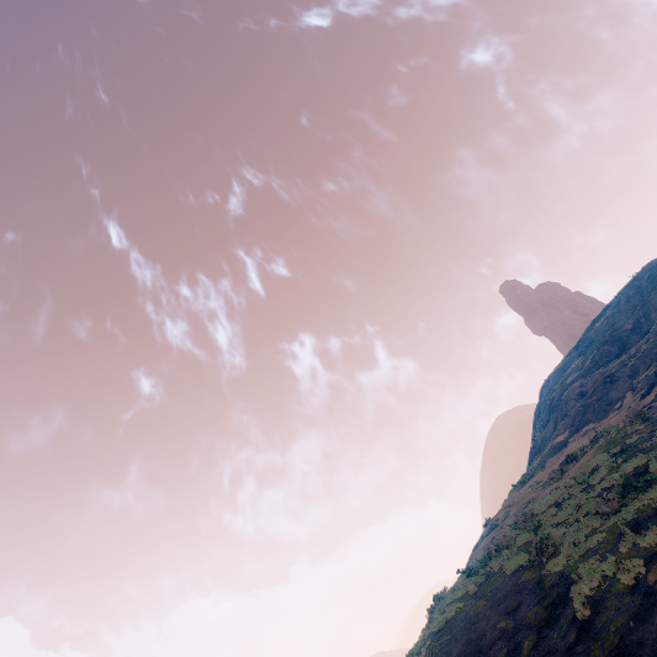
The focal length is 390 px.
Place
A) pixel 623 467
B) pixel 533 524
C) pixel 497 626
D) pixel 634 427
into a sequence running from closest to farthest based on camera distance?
pixel 497 626
pixel 623 467
pixel 533 524
pixel 634 427

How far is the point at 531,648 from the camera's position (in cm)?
1030

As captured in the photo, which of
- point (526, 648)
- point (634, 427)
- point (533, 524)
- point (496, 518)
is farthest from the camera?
point (496, 518)

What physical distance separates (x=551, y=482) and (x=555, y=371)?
122 feet

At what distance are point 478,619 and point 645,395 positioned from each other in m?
21.7

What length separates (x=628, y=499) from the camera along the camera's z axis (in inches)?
507

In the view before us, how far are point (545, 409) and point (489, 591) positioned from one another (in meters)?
36.7

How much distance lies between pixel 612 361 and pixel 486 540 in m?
23.7

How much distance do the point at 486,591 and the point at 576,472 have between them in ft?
28.4

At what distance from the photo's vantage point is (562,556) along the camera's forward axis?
1252 centimetres

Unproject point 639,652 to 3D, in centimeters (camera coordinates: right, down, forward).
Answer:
(654, 683, 760)

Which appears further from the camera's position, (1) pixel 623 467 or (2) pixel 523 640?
(1) pixel 623 467

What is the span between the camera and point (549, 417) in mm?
42966

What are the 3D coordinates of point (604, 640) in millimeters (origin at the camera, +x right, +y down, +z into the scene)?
(6471, 7308, 8503)

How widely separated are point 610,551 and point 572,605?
1.96 meters

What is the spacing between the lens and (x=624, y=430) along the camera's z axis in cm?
2040

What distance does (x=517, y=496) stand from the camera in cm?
2803

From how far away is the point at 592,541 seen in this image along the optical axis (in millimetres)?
11923

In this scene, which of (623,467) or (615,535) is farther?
(623,467)

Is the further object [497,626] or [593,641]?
[497,626]

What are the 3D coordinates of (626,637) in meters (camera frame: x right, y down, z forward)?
(6.66, 6.91, 8.09)

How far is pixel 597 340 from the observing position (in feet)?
143

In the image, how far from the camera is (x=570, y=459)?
2487 cm
